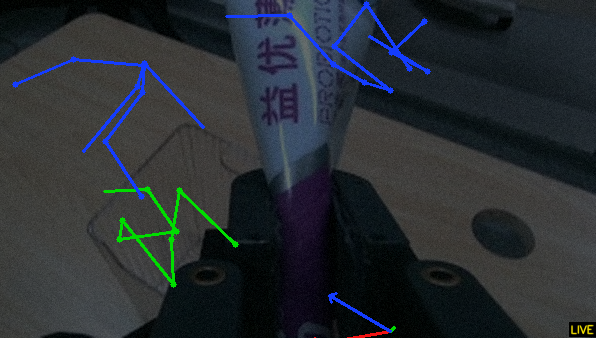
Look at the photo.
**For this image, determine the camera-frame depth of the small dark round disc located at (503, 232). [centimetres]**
Depth: 38.1 centimeters.

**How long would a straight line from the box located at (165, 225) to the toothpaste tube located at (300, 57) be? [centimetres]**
About 22.1 centimeters apart.

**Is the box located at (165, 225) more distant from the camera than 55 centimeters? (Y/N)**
N

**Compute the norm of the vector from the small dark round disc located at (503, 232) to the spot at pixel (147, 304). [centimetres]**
Just about 29.1 centimeters.

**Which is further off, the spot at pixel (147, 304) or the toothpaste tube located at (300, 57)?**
The spot at pixel (147, 304) is the more distant one.

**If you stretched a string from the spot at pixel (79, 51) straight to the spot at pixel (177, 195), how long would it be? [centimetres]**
About 33.2 centimeters apart.

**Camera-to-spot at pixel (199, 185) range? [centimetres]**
About 29.2 centimeters.

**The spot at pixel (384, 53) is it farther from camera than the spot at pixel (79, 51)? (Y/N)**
Y

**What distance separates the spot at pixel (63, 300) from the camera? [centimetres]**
It's roughly 30.4 centimeters from the lens.

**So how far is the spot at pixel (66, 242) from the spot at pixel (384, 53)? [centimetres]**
approx 144.9 centimeters

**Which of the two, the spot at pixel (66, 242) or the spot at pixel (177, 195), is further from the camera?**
I'd go with the spot at pixel (66, 242).

